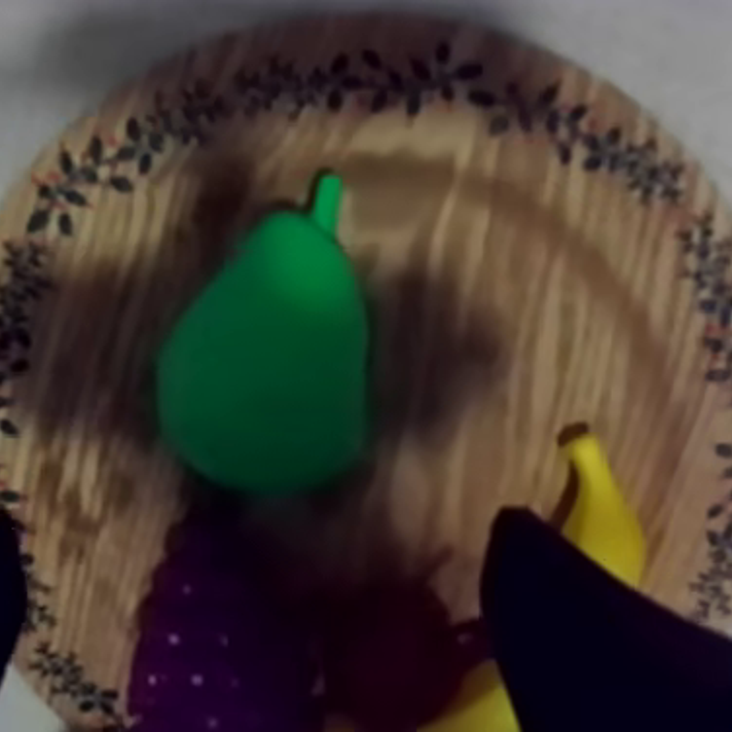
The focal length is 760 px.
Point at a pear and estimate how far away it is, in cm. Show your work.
Position in the image: (263, 363)
Edge pixels: (262, 220), (262, 491)
Size in the image = 491 - 220 = 271 px
Actual size ≈ 7.7 cm
Distance from the camera = focal length × actual size / size in the image = 760 × 7.7 / 271 = 21.6 cm
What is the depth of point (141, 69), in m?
0.236
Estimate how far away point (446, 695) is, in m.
0.235
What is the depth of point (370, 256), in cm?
24.1
